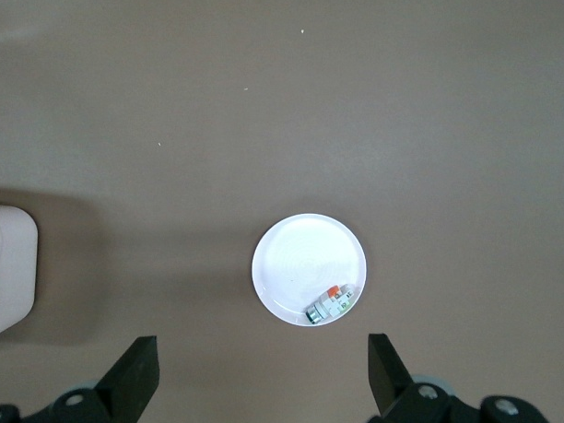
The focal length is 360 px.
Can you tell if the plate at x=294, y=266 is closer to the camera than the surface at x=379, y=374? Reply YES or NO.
NO
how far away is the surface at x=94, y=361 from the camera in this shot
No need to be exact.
Its depth is about 61 centimeters.
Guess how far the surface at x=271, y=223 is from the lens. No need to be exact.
It's 59 centimeters away.
